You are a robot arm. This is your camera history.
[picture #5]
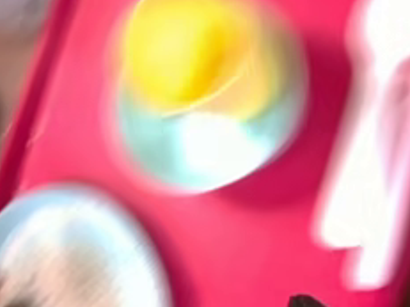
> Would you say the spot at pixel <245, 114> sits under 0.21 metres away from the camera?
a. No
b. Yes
a. No
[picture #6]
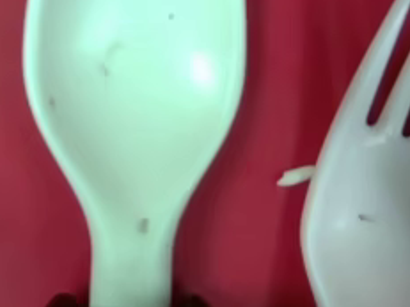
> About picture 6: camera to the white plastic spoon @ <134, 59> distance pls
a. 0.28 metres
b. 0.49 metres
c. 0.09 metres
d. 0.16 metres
c. 0.09 metres
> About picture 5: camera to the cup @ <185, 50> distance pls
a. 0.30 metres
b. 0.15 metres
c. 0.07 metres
a. 0.30 metres
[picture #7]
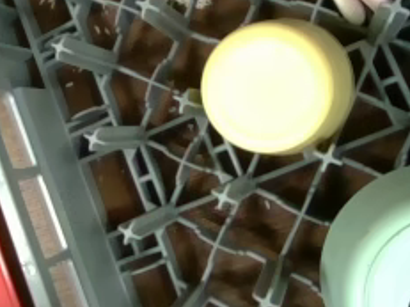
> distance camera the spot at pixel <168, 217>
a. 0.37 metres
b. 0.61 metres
a. 0.37 metres
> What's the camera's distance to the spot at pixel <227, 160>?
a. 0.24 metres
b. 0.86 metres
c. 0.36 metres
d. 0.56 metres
c. 0.36 metres
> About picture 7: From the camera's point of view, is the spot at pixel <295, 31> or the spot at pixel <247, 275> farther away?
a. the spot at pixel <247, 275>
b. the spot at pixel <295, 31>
a. the spot at pixel <247, 275>
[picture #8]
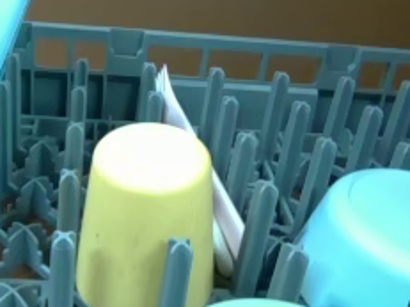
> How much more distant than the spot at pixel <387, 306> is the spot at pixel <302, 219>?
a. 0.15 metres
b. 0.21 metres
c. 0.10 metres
a. 0.15 metres
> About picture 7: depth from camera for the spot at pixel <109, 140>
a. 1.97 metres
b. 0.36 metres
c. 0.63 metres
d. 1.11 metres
b. 0.36 metres
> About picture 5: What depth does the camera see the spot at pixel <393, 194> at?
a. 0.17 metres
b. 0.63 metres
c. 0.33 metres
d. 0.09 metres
c. 0.33 metres
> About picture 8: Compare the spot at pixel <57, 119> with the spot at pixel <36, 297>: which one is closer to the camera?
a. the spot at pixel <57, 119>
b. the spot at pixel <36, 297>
b. the spot at pixel <36, 297>
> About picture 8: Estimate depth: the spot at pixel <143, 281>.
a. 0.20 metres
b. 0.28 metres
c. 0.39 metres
b. 0.28 metres
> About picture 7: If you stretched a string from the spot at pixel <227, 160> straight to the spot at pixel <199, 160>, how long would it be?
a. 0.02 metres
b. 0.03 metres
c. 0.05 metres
a. 0.02 metres
